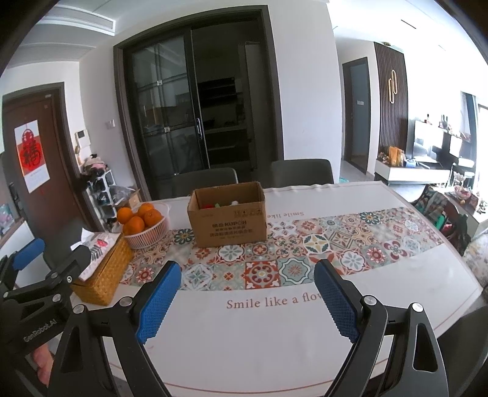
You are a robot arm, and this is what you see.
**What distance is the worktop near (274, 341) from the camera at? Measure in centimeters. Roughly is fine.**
roughly 33 centimeters

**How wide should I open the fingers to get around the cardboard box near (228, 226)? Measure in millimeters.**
roughly 231 millimeters

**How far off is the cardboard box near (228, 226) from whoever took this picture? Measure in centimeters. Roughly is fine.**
roughly 58 centimeters

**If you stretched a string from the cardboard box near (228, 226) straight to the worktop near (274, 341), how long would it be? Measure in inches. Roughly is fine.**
roughly 14 inches

